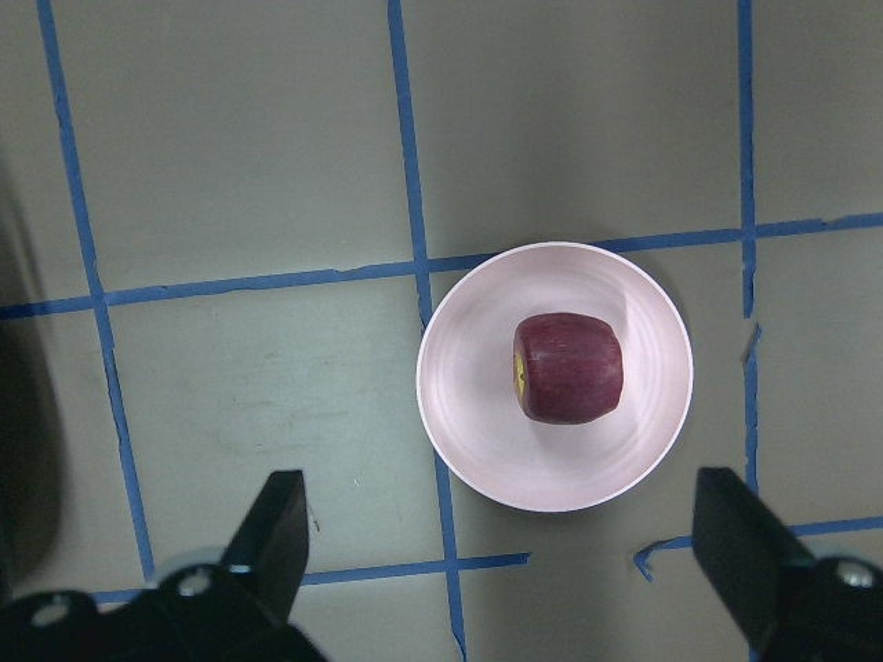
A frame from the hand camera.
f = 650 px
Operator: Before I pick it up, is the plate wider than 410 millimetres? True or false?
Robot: false
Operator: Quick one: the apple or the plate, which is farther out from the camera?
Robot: the plate
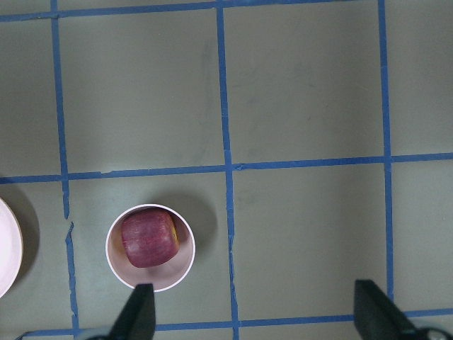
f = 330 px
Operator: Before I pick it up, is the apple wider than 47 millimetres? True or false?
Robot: true
